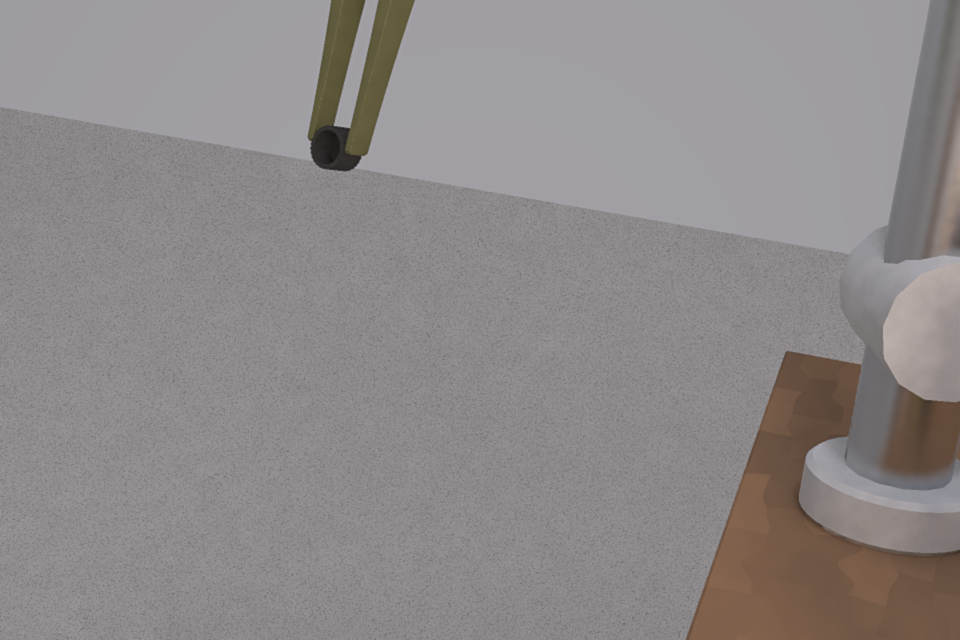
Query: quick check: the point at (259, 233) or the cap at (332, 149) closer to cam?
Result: The cap at (332, 149)
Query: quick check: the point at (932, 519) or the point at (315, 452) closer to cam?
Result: The point at (932, 519)
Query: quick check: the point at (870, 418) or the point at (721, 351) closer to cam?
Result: The point at (870, 418)
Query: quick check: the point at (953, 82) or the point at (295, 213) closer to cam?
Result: The point at (953, 82)
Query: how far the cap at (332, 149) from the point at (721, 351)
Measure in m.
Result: About 3.18 meters
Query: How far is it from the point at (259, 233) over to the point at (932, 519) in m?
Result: About 3.69 meters
